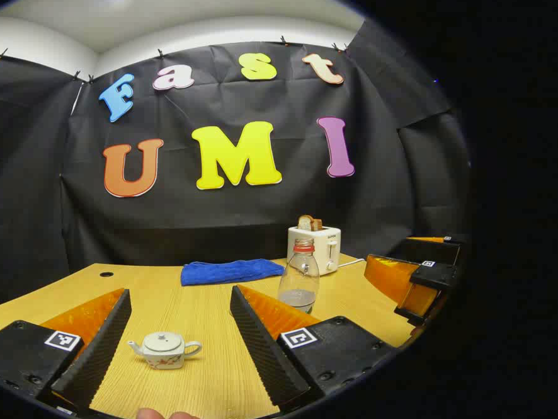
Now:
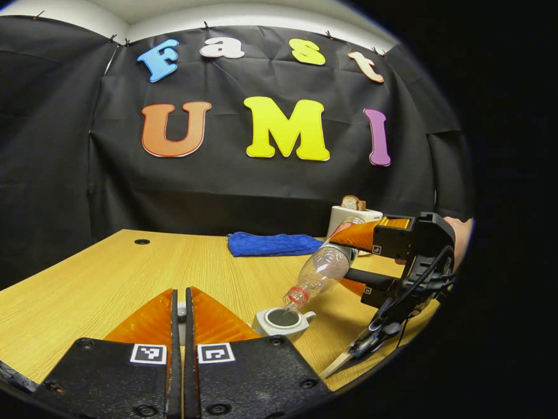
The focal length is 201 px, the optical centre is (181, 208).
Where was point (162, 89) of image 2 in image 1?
[120, 129]
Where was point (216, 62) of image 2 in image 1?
[168, 94]
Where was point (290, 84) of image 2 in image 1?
[237, 108]
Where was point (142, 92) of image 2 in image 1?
[103, 133]
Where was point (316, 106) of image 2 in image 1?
[264, 127]
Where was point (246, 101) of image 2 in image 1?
[194, 134]
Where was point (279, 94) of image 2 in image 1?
[227, 121]
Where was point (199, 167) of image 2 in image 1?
[155, 205]
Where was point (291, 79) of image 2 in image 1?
[239, 102]
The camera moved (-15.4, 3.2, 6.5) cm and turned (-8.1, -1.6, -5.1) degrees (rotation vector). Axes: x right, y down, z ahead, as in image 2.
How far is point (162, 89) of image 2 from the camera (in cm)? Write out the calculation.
Match in image 1: (120, 129)
Lens distortion: too large to triangulate
Depth by eye ≈ 82.0 cm
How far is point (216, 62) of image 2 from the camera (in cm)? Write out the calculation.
Match in image 1: (168, 94)
Lens distortion: too large to triangulate
Depth by eye ≈ 73.2 cm
